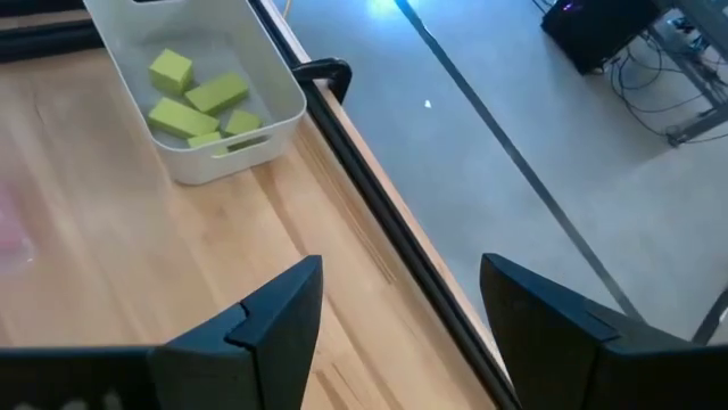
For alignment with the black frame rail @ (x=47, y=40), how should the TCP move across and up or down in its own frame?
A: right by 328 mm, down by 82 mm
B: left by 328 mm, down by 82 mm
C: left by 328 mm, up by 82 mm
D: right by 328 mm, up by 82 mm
C
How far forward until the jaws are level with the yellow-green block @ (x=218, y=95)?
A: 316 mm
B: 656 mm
A
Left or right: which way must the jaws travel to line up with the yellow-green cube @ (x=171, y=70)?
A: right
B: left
B
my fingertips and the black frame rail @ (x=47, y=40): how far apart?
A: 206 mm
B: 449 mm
B
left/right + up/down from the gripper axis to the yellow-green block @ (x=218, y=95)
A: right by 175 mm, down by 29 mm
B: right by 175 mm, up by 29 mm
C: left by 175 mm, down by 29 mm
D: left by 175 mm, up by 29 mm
D
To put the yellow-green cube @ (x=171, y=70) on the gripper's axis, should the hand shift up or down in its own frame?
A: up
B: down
A
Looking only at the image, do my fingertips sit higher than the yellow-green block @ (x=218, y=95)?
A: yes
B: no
B
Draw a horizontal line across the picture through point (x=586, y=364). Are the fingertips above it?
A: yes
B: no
A
